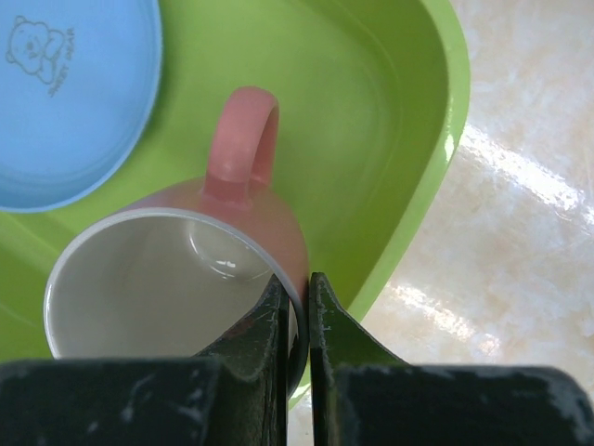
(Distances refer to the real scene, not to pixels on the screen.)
Question: how far the spot at pixel x=115, y=313 from the spot at pixel x=186, y=86
Answer: About 15.3 centimeters

Question: closest to cam between the spot at pixel x=557, y=235 and the spot at pixel x=24, y=215?
Answer: The spot at pixel x=557, y=235

Question: In the actual world, the spot at pixel x=24, y=215 is how far from the spot at pixel x=142, y=117?
Answer: About 12.9 centimeters

Question: Check whether the distance from the camera to the spot at pixel x=543, y=233 is below 10 centimeters. Yes or no?
Answer: No

Question: Between the spot at pixel x=115, y=313 and the spot at pixel x=342, y=145, which is nearer the lens?
Answer: The spot at pixel x=115, y=313

Question: what is distance of the spot at pixel x=186, y=86 to the camera
Answer: About 24.8 centimeters

